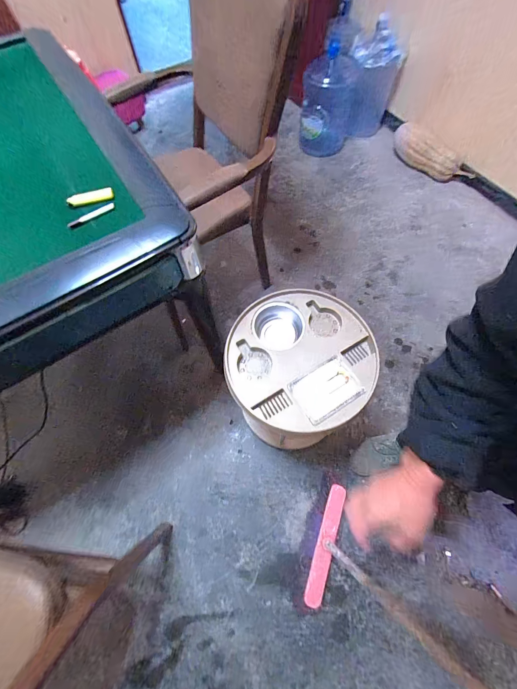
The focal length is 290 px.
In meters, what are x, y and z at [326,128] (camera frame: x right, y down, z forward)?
(0.396, -1.264, 1.716)

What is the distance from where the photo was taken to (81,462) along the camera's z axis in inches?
43.31

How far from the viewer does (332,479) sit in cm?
104.0

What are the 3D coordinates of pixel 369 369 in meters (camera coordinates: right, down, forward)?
(0.267, 0.060, 0.706)

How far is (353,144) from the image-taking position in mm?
1814

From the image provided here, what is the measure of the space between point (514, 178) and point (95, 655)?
2.607 metres

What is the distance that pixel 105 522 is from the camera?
1.015 metres

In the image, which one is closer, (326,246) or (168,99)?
(326,246)

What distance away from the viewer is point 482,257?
55.89 inches

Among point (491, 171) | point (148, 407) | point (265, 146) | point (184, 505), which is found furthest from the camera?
point (491, 171)

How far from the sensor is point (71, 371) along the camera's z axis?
1102 millimetres

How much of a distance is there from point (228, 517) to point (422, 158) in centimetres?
199.8

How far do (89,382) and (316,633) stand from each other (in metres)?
1.130

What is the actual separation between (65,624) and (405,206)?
2016 millimetres

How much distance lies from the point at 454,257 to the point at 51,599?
6.095 ft

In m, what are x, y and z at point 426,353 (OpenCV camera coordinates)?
(0.713, 0.038, 1.241)

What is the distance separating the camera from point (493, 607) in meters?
0.895

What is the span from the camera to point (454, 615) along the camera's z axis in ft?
2.902

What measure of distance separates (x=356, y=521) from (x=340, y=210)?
1.568 metres

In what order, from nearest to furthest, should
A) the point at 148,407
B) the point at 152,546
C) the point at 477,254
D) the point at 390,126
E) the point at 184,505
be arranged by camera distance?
the point at 152,546 → the point at 184,505 → the point at 148,407 → the point at 477,254 → the point at 390,126

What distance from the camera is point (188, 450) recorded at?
1.110 meters

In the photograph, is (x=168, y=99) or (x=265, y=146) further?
(x=168, y=99)

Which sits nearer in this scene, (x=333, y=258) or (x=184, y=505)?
(x=184, y=505)
